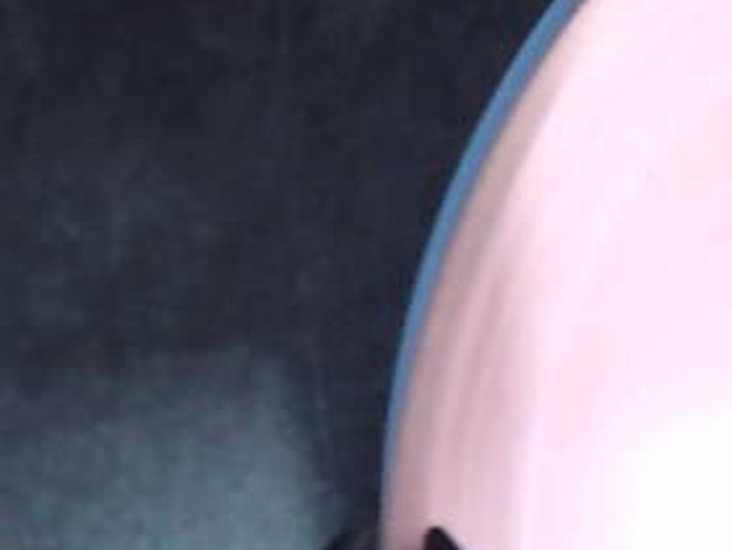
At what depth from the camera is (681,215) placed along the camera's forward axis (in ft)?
0.538

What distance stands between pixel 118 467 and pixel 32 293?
2.4cm

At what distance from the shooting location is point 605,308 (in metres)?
0.160

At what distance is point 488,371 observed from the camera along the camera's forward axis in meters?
0.151

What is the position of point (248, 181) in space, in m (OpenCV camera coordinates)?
(-0.015, -0.012, 0.150)

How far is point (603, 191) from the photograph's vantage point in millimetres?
158

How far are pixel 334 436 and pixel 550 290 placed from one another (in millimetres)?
34

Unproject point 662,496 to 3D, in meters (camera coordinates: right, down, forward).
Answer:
(0.042, 0.031, 0.165)

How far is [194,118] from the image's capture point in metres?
0.147

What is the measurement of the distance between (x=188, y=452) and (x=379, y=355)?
0.028 meters

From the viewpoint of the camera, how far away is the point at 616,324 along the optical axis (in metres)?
0.161

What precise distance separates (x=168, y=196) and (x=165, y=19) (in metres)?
0.022

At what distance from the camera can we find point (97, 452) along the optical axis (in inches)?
5.73

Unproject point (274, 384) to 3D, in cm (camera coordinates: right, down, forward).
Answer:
(-1.2, 1.4, 15.2)

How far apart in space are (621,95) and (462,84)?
21 millimetres

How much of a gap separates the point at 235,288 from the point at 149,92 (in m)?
0.026

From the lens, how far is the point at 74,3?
0.467 feet

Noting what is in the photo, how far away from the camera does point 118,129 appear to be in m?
0.144
